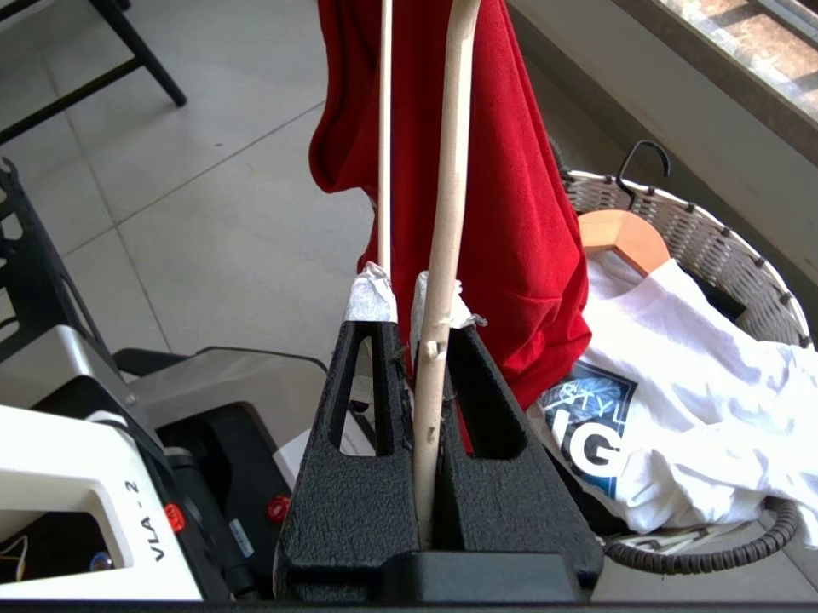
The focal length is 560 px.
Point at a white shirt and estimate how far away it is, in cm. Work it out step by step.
Position in the image: (728, 384)
Opposite edges: (607, 506), (740, 328)
Apparent span = sqrt((740 - 607)**2 + (506 - 328)**2) = 222 px
Physical span ~ 18.8 cm
Depth = focal length * physical span / apparent span = 560 * 18.8 / 222 = 47.4 cm
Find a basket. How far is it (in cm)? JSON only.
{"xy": [703, 233], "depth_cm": 53.2}
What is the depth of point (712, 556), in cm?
36.2
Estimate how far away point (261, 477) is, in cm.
60.4
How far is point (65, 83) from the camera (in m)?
1.277
